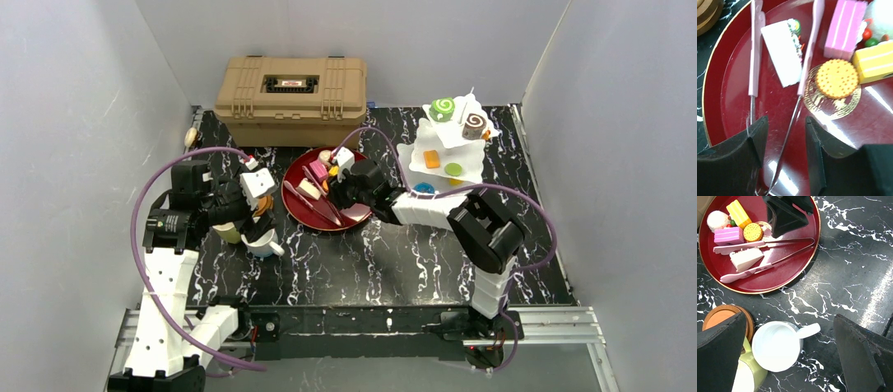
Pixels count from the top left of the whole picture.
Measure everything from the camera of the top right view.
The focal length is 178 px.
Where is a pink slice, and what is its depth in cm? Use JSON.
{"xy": [845, 28], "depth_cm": 19.8}
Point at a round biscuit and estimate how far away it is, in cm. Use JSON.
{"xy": [836, 78], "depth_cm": 20.4}
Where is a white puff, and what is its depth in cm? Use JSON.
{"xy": [890, 16], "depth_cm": 19.5}
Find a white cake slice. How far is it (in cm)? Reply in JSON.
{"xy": [782, 53], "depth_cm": 19.8}
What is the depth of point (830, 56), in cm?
21.5
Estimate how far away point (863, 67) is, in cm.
18.7
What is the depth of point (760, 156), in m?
0.115
